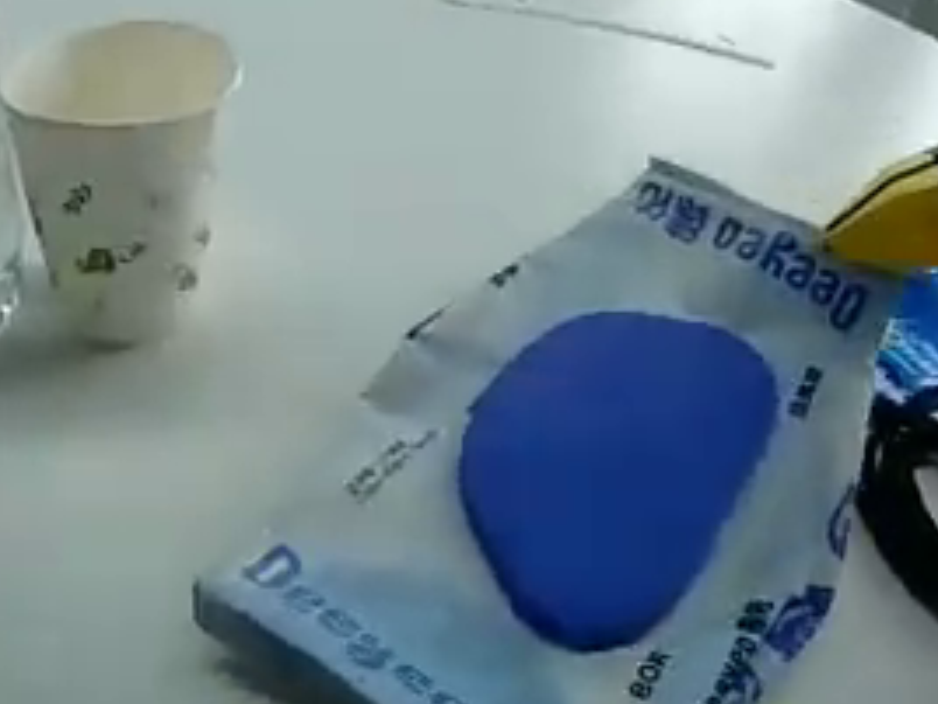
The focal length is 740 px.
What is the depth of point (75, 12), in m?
0.337
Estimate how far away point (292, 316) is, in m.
0.223
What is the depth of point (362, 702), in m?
0.145
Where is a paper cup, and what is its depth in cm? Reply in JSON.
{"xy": [110, 103], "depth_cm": 17.7}
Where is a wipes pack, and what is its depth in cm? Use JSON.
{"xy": [554, 565], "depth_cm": 17.5}
